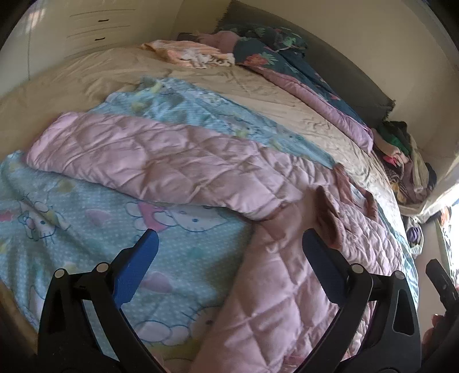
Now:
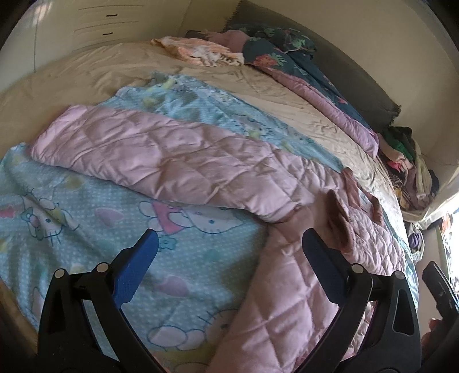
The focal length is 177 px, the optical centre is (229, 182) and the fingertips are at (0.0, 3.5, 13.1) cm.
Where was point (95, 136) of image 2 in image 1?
[85, 141]
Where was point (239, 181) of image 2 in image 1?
[220, 180]
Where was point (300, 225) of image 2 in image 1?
[286, 223]
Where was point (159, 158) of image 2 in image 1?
[144, 160]
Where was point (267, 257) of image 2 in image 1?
[251, 254]
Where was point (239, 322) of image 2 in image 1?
[223, 318]
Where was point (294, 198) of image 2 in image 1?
[279, 195]
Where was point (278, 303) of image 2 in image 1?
[261, 300]
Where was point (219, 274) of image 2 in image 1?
[203, 271]
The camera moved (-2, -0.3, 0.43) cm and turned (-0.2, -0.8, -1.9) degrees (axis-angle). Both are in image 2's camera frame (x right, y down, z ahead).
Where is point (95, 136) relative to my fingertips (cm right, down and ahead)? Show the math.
Match in image 1: (85, 141)
Lens distortion: too large to triangulate
Estimated depth ≈ 18.7 cm
Right of the camera ≈ -18.5 cm
Down from the camera ≈ -6.4 cm
From the fingertips = (right, down, depth) − fingertips = (-18.5, -6.4, 18.7) − (0.0, 3.5, 13.1) = (-18.5, -9.9, 5.6) cm
Is that point where the fingertips would close? no
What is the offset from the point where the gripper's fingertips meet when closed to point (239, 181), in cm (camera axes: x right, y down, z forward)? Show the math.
Match in image 1: (220, 180)
Lens distortion: small
With the camera's turn undone = (220, 180) rotated by (0.2, 0.8, 1.9) degrees = (223, 179)
Shift in x = 223 − 239 = -16 px
Pixels from centre = 223 − 229 = -6 px
Depth = (focal length × move right − pixels from centre × move ahead) ÷ shift = (177 × (-2) − (-6) × 0.43) ÷ (-16) = (-354 − (-2.58)) ÷ (-16) = -351.42 ÷ (-16) = 22.0 cm
Right of the camera = (x − centre x) × depth ÷ focal length = (239 − 229) × 22.0 ÷ 177 = 1.2 cm
Down from the camera = (y − centre y) × depth ÷ focal length = (181 − 182) × 22.0 ÷ 177 = -0.1 cm
From the fingertips = (right, down, depth) − fingertips = (1.2, -0.1, 22.0) − (0.0, 3.5, 13.1) = (1.2, -3.6, 8.9) cm
Is that point where the fingertips would close? no
